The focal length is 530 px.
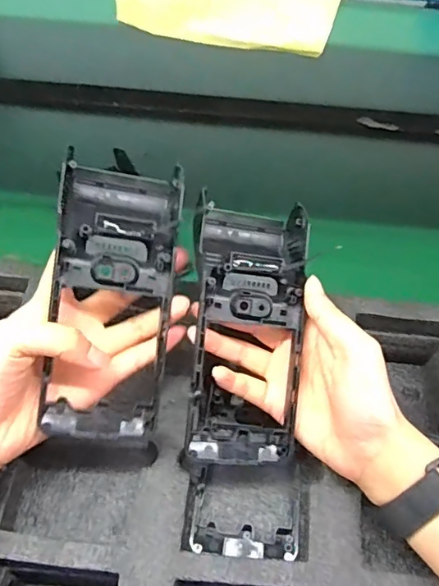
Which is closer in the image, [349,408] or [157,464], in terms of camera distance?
[349,408]

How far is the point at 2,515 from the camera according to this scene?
340 millimetres

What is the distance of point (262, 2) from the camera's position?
311 mm

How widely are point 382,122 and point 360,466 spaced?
52.7cm

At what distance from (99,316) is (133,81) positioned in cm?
74.0

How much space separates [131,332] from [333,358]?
13.4cm

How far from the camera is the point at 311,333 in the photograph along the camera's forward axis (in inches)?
13.94

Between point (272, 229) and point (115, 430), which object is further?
point (272, 229)

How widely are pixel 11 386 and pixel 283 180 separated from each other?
52.1cm

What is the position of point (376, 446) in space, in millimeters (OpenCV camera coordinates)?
(95, 94, 314)

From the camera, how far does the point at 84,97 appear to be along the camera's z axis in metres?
0.729

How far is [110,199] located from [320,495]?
0.820 ft

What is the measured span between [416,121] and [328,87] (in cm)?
29.8

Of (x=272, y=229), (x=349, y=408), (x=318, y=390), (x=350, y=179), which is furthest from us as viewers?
(x=350, y=179)

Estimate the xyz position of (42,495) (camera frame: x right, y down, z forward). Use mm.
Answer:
(-123, 142, 370)

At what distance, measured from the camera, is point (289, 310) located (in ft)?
1.173

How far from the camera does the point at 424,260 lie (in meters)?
0.614

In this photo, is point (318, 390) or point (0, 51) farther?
point (0, 51)

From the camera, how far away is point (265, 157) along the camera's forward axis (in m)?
0.724

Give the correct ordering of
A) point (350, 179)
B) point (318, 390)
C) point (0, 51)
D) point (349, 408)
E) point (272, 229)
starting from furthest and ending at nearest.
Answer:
1. point (0, 51)
2. point (350, 179)
3. point (272, 229)
4. point (318, 390)
5. point (349, 408)

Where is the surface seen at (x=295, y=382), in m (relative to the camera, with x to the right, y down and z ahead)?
(0.051, 0.061, 0.351)

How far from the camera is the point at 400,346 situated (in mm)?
452

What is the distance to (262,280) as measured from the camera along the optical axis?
1.193ft
